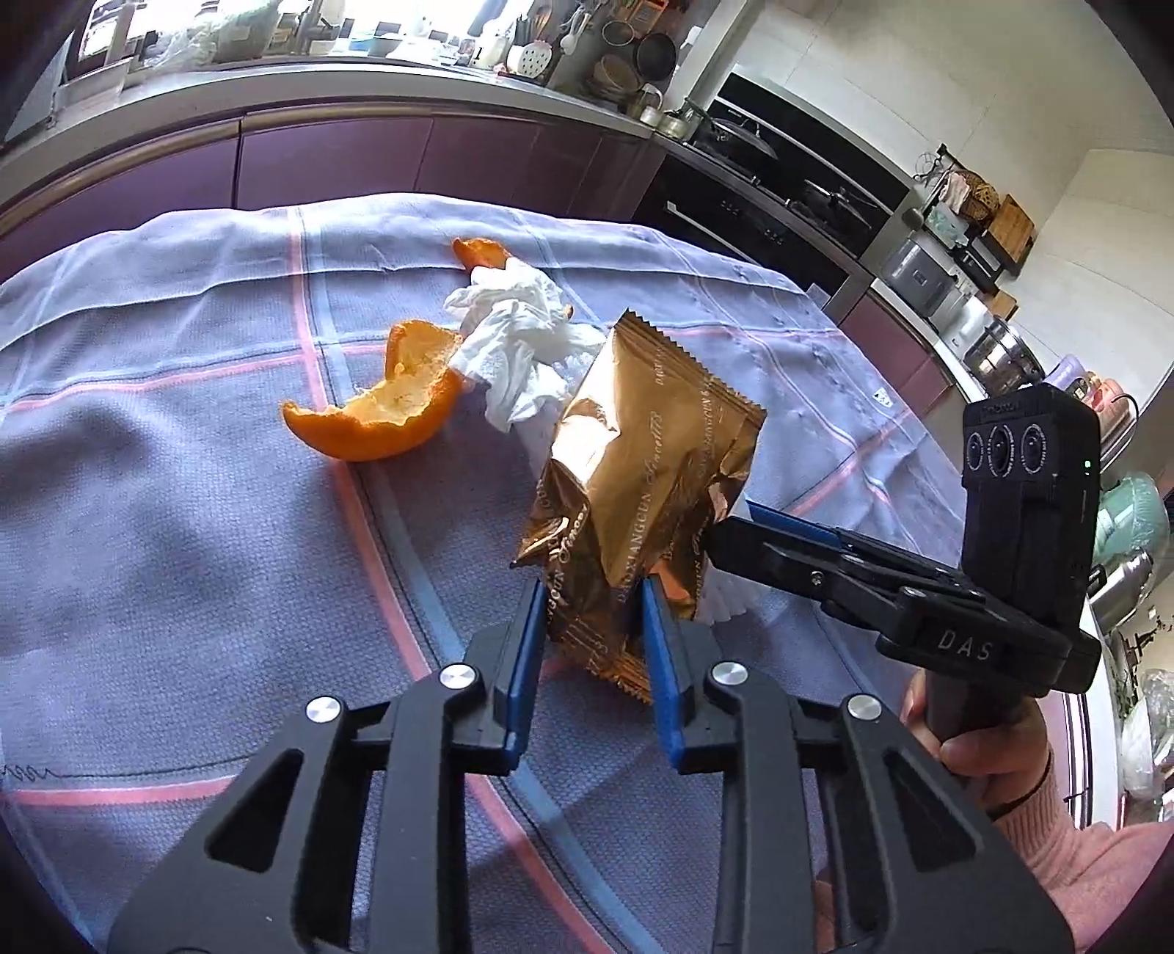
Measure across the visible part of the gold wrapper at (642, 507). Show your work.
Real size ≈ 5.1 cm
Endpoints: (543, 468), (701, 531)
Size in pixels = sqrt((701 - 543)^2 + (531 - 468)^2) = 170 px
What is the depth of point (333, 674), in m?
0.096
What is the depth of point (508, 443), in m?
0.174
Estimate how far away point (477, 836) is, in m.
0.084
